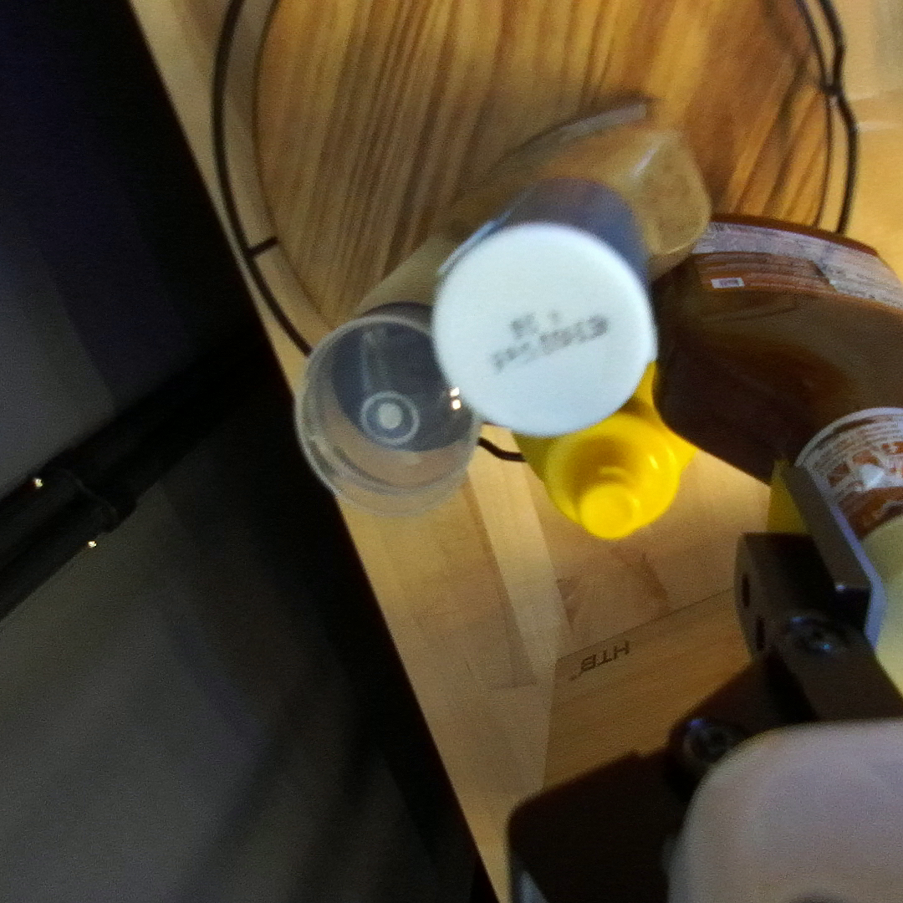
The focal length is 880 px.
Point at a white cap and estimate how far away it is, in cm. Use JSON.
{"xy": [542, 308], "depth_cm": 16.1}
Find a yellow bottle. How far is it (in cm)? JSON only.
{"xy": [608, 468], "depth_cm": 24.3}
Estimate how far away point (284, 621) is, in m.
0.668
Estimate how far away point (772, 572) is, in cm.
13.5
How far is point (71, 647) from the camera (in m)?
0.475
